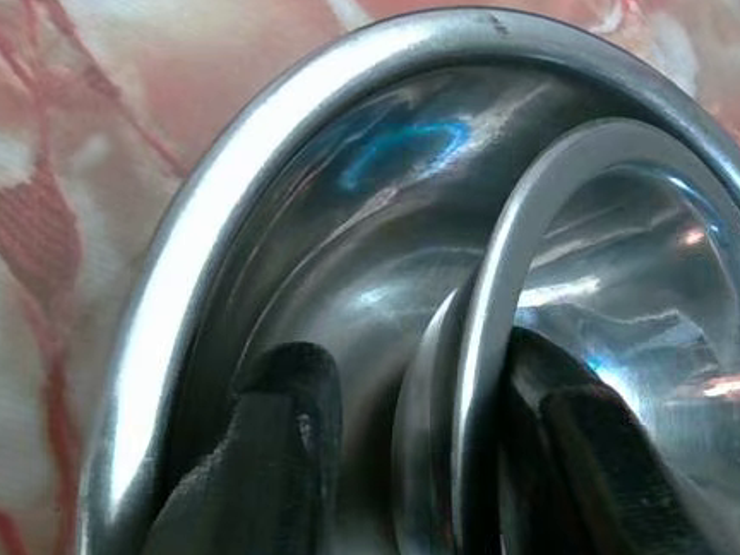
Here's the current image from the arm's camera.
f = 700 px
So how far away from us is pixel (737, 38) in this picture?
about 28.0 cm
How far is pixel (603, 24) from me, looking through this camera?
about 23.0 cm
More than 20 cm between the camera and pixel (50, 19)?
no
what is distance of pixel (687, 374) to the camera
about 16.0 cm
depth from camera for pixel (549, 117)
about 14.0 cm
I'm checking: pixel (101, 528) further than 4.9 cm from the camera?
yes
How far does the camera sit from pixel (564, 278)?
about 15.0 cm
